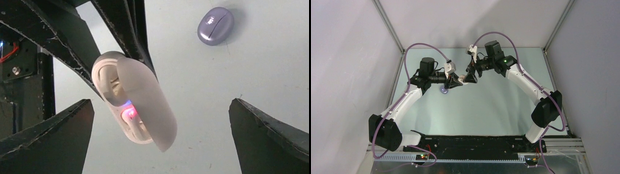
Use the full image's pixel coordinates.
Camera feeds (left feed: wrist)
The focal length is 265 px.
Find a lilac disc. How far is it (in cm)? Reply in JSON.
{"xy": [215, 25], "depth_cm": 40.6}
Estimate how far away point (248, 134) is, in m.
0.118
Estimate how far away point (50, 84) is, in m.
0.482
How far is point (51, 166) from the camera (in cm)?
9.4
